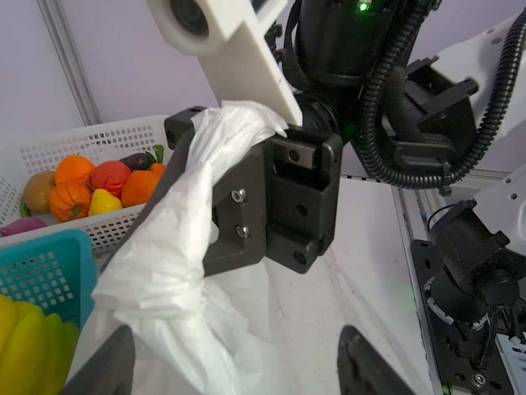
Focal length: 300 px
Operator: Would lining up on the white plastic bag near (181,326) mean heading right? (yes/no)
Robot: no
